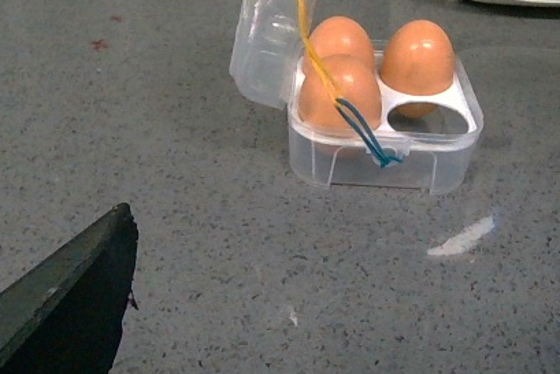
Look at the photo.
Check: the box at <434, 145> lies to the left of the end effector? No
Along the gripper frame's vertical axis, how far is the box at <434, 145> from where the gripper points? 7.5 cm down
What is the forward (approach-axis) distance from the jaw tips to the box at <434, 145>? About 13.8 cm
